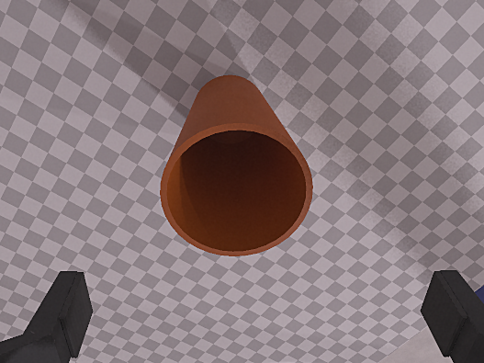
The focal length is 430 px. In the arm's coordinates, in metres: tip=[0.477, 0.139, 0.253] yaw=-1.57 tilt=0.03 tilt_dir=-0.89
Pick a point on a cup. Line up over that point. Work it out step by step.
Cup: pixel (234, 173)
Spot straight below the gripper: (234, 104)
Error right in the image ≈ -0.002 m
Error up in the image ≈ -0.031 m
Image right, in the arm's axes = (cos(yaw), sin(yaw)) = (cos(-1.57), sin(-1.57)) = (0.001, -1.000)
Image up, in the arm's axes = (-sin(yaw), cos(yaw)) = (1.000, 0.001)
Move = error right × image right + error up × image up = -0.002 × (0.001, -1.000) + (-0.031) × (1.000, 0.001) = (-0.031, 0.002) m
Goal = tip + move = (0.477, 0.139) + (-0.031, 0.002) = (0.446, 0.141) m
Length of the move = √((-0.031)² + 0.002²) = 0.031 m
Lined up to begin with (within 0.02 m)? 0.031 ≥ 0.02, so no
